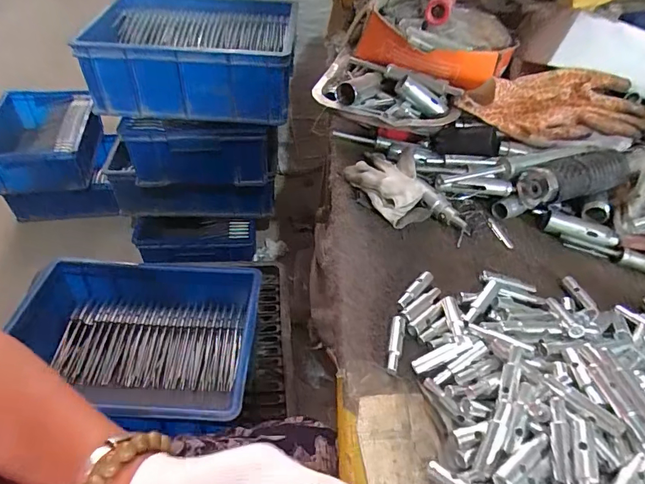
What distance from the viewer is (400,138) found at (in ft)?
1.840

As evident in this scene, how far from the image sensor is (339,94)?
527mm

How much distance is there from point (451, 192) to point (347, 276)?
16.8 centimetres

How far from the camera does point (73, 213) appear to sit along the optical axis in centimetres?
115.6

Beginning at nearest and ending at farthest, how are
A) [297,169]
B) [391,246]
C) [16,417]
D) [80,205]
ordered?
[16,417], [391,246], [80,205], [297,169]

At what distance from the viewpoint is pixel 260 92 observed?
79.4cm

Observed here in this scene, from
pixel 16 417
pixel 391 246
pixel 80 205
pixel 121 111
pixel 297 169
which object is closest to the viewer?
pixel 16 417

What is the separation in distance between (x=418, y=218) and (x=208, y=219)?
29.23 inches

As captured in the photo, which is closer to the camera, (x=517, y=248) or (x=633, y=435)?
(x=633, y=435)

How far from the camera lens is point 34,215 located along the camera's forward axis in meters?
1.146

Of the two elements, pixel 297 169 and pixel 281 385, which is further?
pixel 297 169

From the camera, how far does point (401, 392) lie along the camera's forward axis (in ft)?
1.106

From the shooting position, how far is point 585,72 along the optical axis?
0.524 meters

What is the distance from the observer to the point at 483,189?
490 millimetres

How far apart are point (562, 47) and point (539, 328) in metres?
0.347

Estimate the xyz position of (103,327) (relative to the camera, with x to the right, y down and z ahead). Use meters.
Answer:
(-0.358, 0.140, 0.665)

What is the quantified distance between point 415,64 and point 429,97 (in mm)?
51

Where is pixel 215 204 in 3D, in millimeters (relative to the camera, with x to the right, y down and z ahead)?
(-275, -95, 1061)

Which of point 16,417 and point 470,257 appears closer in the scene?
point 16,417

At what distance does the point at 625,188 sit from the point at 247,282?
49.9cm

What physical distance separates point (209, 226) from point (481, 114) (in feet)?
2.567

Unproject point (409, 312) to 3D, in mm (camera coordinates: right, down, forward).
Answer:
(76, 62, 380)

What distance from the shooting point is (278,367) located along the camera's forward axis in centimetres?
69.1
